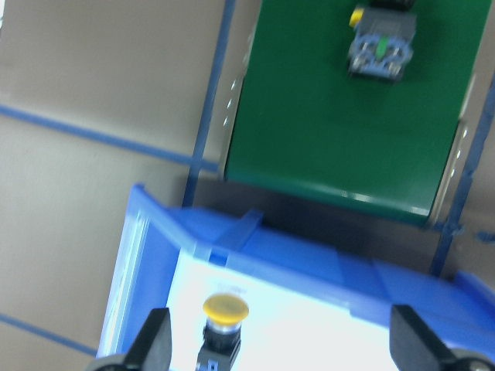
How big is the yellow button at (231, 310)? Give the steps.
True size ≈ 4.1 cm
Edge pixels: (203, 310), (248, 310)
Size in pixels = 248 − 203 = 45 px
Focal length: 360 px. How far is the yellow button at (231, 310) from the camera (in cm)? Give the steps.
Distance from the camera = focal length × true size / size in pixels = 360 × 4.1 / 45 = 32.8 cm
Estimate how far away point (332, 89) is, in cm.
26.5
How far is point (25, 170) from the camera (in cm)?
39.8
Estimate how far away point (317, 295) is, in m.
0.215
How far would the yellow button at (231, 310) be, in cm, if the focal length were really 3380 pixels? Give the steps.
Distance from the camera = focal length × true size / size in pixels = 3380 × 4.1 / 45 = 308.0 cm
